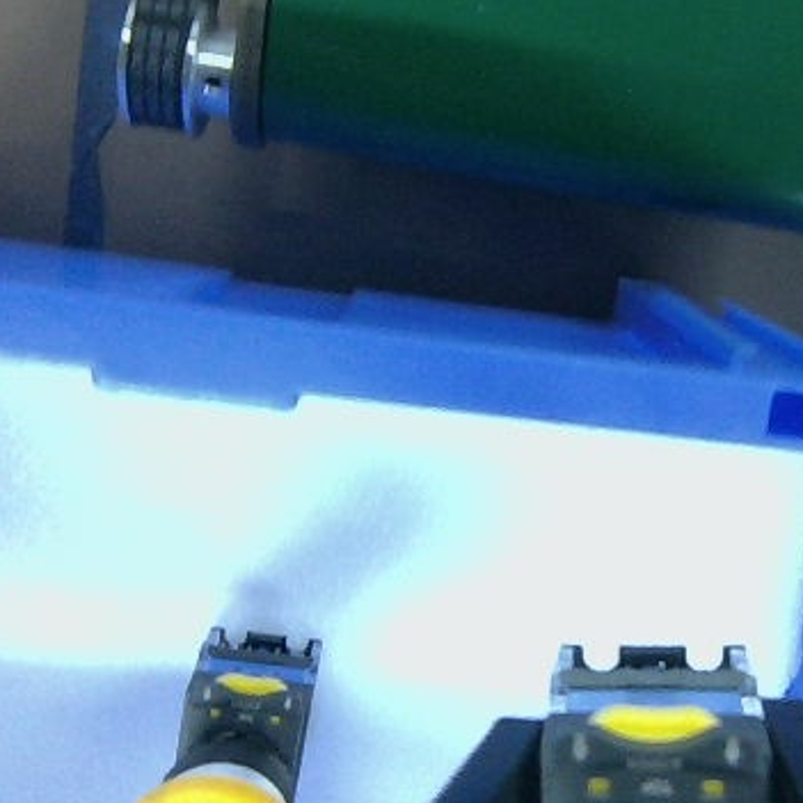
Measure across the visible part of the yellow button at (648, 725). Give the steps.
Physical size ≈ 1.6 cm
Opposite edges: (598, 725), (717, 725)
Size in pixels = 717 - 598 = 119 px
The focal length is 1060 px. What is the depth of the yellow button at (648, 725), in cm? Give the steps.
Distance = focal length · physical size / size in pixels = 1060 · 1.6 / 119 = 14.3 cm
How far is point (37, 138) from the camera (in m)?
0.278
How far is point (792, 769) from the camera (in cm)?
13.3
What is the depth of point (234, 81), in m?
0.216
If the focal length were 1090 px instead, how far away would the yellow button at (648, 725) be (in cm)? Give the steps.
Distance = focal length · physical size / size in pixels = 1090 · 1.6 / 119 = 14.7 cm
